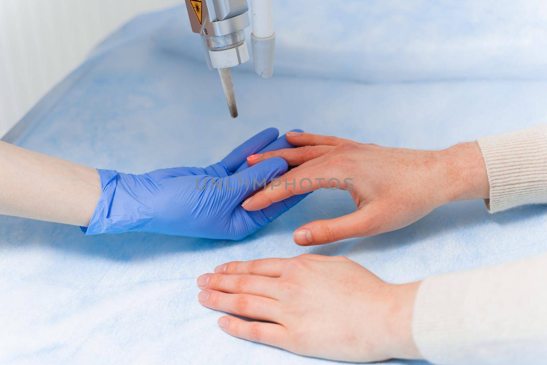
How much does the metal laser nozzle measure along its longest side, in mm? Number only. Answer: 39
